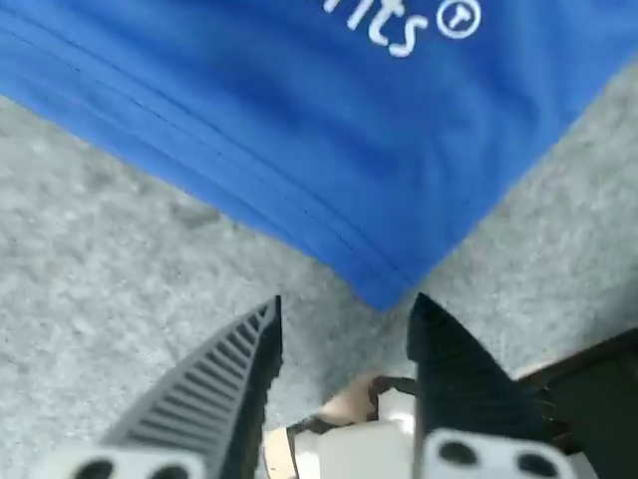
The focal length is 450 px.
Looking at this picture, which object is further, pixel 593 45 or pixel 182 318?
pixel 182 318

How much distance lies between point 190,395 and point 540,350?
0.196 m

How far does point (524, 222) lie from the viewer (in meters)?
0.176

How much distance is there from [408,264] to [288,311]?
0.055 m

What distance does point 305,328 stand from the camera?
20.1 cm

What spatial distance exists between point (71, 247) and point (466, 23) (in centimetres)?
15.0

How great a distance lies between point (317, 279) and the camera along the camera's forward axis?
0.188m

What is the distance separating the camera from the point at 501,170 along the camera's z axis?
0.155m

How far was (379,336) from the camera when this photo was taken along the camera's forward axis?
20.8cm

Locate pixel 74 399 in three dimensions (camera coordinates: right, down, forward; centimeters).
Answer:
(-10.7, 7.3, 20.6)

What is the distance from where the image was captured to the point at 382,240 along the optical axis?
16.9cm

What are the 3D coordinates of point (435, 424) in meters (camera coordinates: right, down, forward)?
(0.023, 0.034, 0.083)

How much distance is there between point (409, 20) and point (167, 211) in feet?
0.327

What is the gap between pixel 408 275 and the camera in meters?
0.180

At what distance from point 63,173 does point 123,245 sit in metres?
0.032

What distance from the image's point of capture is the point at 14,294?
6.86 inches

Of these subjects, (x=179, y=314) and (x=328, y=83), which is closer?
(x=328, y=83)

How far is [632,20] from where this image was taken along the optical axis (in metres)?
0.124

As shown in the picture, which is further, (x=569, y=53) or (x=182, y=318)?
(x=182, y=318)

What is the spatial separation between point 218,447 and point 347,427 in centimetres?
16.2

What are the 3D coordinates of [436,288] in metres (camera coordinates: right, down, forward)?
(0.055, 0.022, 0.197)
